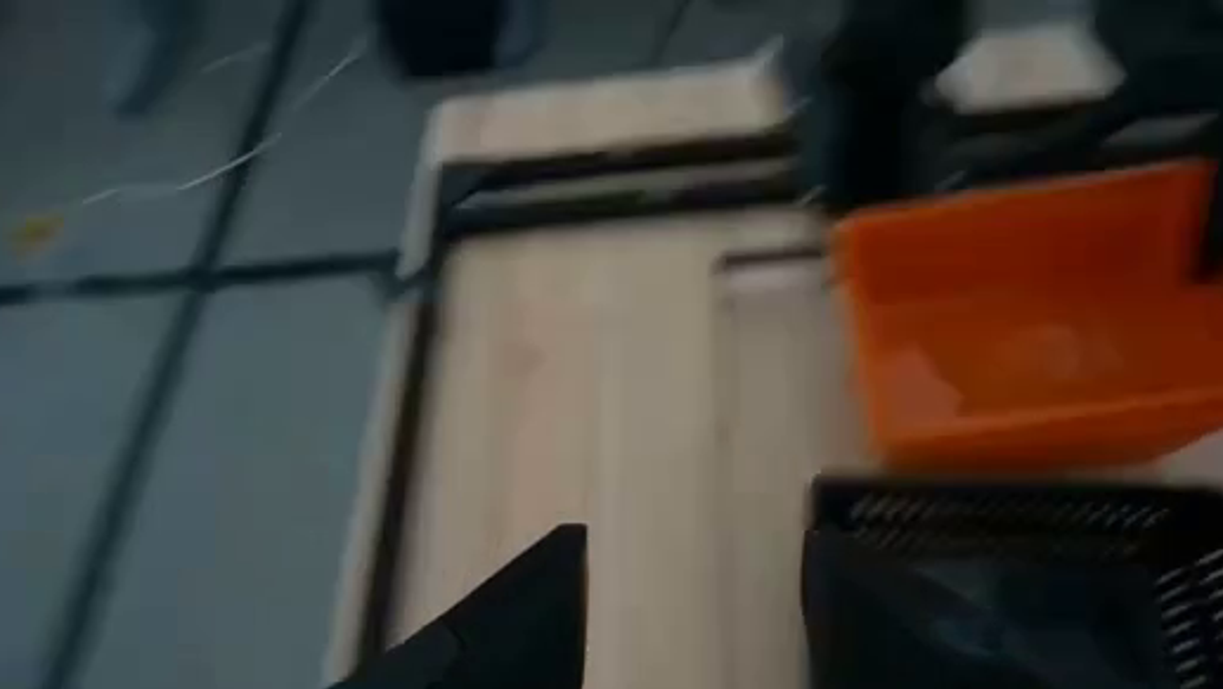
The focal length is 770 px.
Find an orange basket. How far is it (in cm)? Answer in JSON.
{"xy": [1049, 353], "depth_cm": 35.3}
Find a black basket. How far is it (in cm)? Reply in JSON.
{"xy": [1139, 524], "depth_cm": 29.5}
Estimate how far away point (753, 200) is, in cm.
64.2
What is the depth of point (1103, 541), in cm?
30.6
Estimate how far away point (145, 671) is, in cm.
142.4
